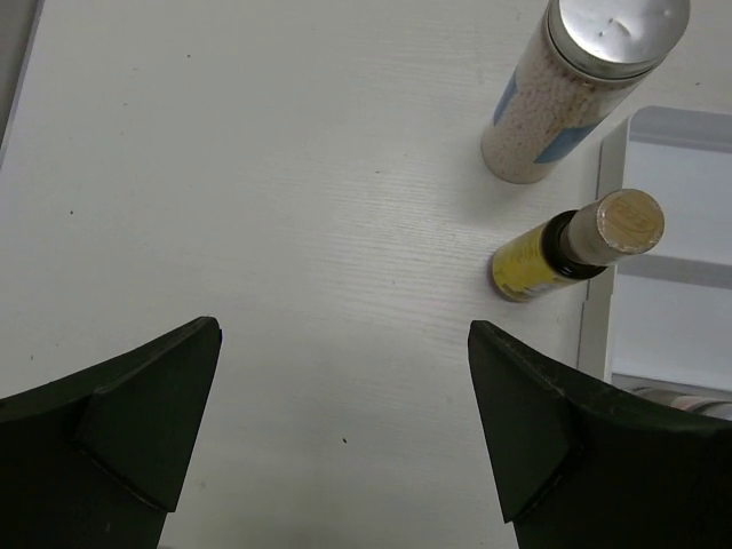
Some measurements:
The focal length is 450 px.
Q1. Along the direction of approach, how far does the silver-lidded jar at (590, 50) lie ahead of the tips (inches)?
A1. 4.7 in

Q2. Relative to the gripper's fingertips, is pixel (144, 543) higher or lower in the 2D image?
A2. Lower

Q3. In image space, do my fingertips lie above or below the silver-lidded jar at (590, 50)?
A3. Below

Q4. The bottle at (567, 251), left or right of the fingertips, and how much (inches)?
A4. 4.1 in to the right

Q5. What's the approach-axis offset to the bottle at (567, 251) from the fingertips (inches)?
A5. 2.4 in

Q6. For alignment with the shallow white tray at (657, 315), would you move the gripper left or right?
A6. Right

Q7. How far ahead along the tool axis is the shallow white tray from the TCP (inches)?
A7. 3.9 in

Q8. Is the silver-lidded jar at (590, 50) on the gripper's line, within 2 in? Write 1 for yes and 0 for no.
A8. 0

